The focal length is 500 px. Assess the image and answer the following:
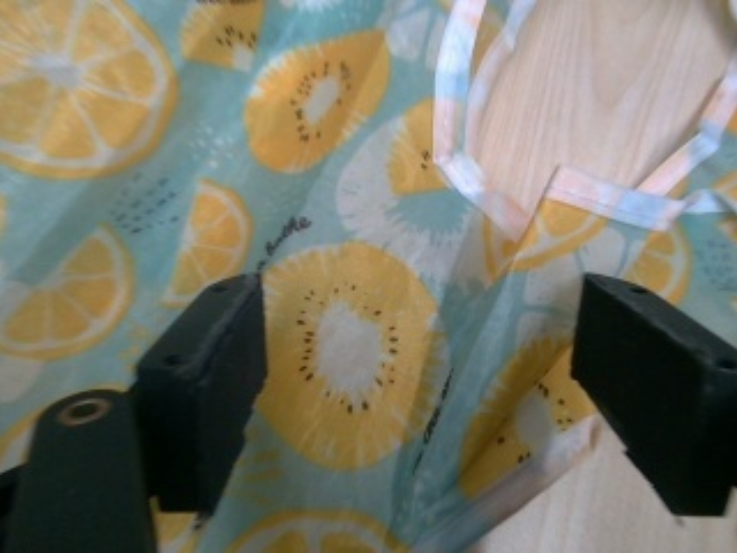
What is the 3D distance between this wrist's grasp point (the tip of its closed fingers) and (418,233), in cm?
1.8

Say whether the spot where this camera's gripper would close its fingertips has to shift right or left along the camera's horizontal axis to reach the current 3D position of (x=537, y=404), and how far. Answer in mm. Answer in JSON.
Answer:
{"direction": "right", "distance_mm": 24}

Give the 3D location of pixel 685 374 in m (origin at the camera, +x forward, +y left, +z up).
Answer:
(0.070, -0.045, -0.014)

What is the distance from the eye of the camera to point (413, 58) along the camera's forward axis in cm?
13.8

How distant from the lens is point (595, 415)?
0.11 meters

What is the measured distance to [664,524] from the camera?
0.390 feet

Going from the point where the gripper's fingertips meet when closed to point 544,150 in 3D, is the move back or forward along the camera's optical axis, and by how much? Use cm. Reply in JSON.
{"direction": "forward", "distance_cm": 3.6}

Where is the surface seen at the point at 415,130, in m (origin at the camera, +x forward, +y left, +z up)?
(0.128, -0.012, 0.037)

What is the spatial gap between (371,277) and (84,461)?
0.07 meters

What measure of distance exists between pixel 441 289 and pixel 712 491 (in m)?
0.06

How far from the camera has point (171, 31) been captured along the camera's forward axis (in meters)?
0.13

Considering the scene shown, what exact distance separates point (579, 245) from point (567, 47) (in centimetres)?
7.9

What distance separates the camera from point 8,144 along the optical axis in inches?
4.55

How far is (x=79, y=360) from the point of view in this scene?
0.336ft

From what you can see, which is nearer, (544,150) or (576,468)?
(576,468)

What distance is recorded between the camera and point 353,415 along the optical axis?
0.10 meters

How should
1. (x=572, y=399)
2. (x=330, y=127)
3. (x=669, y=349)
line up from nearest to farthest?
(x=669, y=349) < (x=572, y=399) < (x=330, y=127)

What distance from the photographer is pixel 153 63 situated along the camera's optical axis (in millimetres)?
130

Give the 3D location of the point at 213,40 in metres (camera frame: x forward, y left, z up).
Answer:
(0.138, 0.043, 0.065)

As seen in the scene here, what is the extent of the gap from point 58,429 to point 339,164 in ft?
0.28

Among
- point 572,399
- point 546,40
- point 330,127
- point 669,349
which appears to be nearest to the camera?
point 669,349

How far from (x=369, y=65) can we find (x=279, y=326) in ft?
0.26

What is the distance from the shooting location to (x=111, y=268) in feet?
0.37

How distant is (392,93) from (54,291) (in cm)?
9.4

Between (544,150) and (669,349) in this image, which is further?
(544,150)

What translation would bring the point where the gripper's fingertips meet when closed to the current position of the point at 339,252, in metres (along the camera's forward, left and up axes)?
(0.002, 0.018, 0.013)

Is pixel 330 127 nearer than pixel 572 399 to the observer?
No
